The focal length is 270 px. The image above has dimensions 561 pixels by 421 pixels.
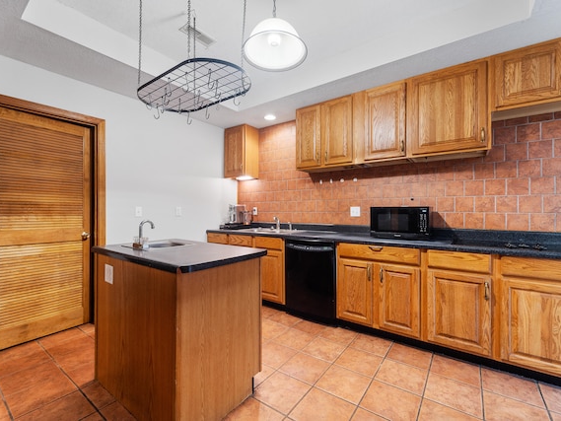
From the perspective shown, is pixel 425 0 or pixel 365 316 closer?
pixel 425 0

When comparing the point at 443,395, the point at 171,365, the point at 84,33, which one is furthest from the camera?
the point at 84,33

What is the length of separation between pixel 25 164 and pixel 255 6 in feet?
7.74

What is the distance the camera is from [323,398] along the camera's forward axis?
1667mm

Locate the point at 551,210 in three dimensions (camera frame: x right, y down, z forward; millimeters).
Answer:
(2170, -2, 2111)

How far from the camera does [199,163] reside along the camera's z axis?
3.80m

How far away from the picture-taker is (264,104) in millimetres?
3181

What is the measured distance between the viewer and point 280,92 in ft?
9.87

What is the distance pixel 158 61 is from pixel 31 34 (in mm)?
894

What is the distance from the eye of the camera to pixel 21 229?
2.42 m

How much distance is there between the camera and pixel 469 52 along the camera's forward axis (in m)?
2.10

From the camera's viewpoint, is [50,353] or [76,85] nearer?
[50,353]

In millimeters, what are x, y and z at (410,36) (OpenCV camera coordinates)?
(1058, -1408, 2171)

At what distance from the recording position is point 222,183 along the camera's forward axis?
4128 mm

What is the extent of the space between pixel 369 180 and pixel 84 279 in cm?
317

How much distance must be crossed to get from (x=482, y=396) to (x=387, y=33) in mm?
2740

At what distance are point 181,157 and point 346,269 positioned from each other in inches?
98.6

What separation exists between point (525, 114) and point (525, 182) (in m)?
0.56

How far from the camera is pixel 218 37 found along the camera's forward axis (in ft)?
7.83

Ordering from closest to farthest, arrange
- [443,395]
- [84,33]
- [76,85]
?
[443,395]
[84,33]
[76,85]

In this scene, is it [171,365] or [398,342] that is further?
[398,342]

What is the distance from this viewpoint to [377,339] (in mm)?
2428

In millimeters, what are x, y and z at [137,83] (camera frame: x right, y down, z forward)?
(-1419, -1269, 2746)
